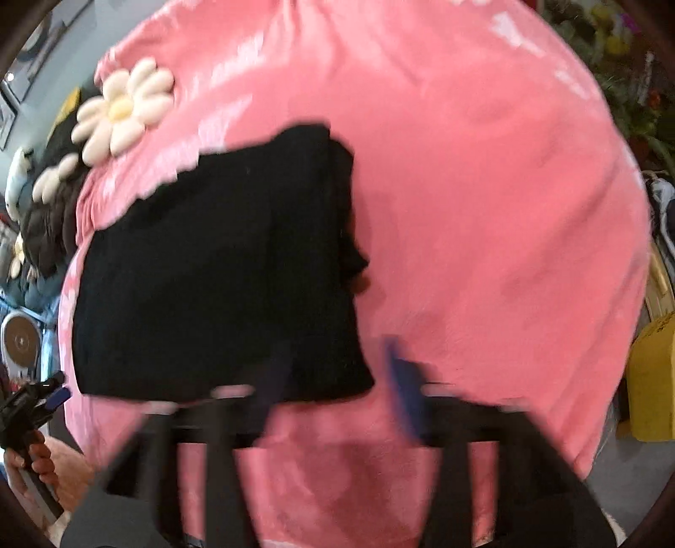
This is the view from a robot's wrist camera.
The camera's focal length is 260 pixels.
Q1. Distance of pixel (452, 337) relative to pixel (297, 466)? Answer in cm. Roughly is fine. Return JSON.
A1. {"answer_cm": 14}

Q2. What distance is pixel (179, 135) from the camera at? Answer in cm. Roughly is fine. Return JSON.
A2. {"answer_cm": 38}

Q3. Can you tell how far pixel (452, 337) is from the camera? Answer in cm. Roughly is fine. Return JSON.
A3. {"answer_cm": 15}

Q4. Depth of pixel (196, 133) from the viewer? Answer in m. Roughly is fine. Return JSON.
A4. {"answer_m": 0.34}

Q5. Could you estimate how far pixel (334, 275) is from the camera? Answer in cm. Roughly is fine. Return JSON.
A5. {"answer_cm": 16}

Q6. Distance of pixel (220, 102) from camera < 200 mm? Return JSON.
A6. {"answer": false}

